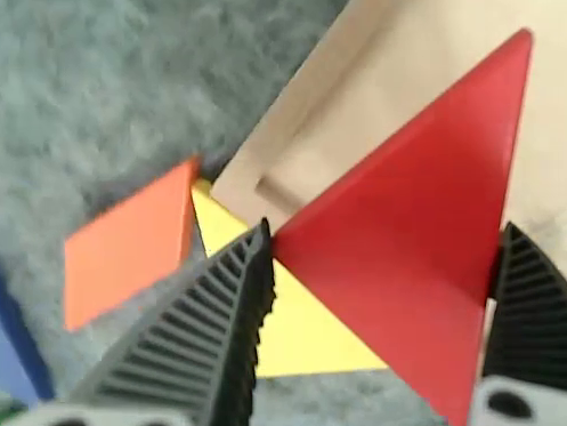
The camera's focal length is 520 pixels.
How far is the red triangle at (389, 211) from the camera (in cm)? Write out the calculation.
Physical size: about 3.7 cm
Edges: (317, 198), (499, 231)
Size in pixels = sqrt((499 - 317)^2 + (231 - 198)^2) = 185 px
Depth = focal length * physical size / size in pixels = 520 * 3.7 / 185 = 10.4 cm
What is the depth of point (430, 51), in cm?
12.9
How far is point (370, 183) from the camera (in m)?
0.101
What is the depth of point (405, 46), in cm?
12.9
